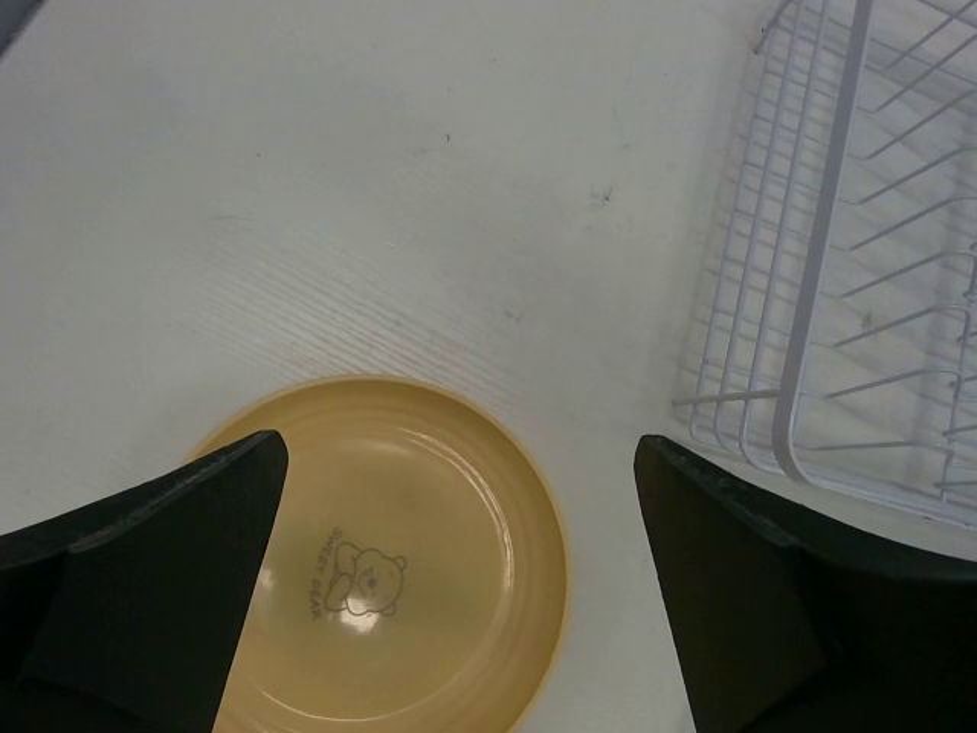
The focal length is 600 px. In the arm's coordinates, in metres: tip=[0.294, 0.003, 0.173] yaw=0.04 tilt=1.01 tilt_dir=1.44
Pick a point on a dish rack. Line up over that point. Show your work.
Dish rack: at (832, 367)
Where the gripper would land: (393, 440)
Gap right in the image: about 0.266 m
Gap up in the image: about 0.044 m
Image right, in the arm's axes = (cos(yaw), sin(yaw)) = (cos(0.04), sin(0.04)) = (0.999, 0.040)
Image up, in the arm's axes = (-sin(yaw), cos(yaw)) = (-0.040, 0.999)
Move = gap right * image right + gap up * image up = 0.266 * (0.999, 0.040) + 0.044 * (-0.040, 0.999) = (0.264, 0.055) m
New position = tip + move = (0.294, 0.003) + (0.264, 0.055) = (0.558, 0.058) m
Length of the move = sqrt(0.264^2 + 0.055^2) = 0.270 m
Lined up before moving (within 0.02 m)? 0.270 >= 0.02, so no
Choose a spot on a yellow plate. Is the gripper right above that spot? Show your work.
Yellow plate: at (408, 610)
Where the gripper would land: (393, 440)
Gap right in the image: about 0.010 m
Gap up in the image: about -0.083 m
Image right, in the arm's axes = (cos(yaw), sin(yaw)) = (cos(0.04), sin(0.04)) = (0.999, 0.040)
Image up, in the arm's axes = (-sin(yaw), cos(yaw)) = (-0.040, 0.999)
Move = gap right * image right + gap up * image up = 0.010 * (0.999, 0.040) + (-0.083) * (-0.040, 0.999) = (0.013, -0.083) m
New position = tip + move = (0.294, 0.003) + (0.013, -0.083) = (0.307, -0.080) m
Length of the move = sqrt(0.013^2 + (-0.083)^2) = 0.084 m
Lined up (within 0.02 m)? 0.084 >= 0.02, so no
